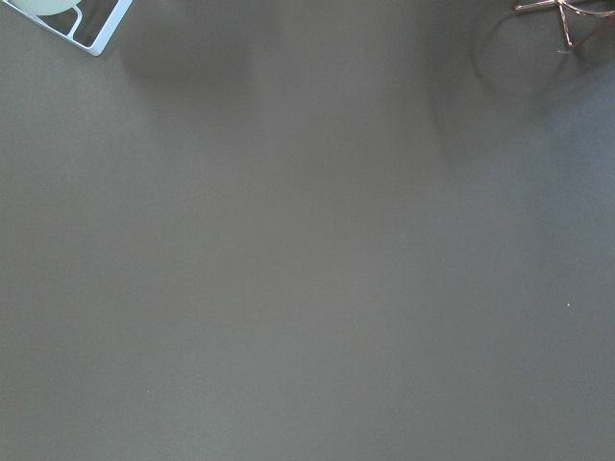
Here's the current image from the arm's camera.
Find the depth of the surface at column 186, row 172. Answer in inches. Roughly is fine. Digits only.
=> 15
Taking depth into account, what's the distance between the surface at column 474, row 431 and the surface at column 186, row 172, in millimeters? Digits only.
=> 325
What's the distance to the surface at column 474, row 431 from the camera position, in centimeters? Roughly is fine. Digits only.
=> 36
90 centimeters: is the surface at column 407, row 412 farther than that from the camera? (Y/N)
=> N.
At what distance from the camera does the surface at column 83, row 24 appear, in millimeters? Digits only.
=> 401
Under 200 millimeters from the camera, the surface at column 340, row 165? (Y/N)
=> N.
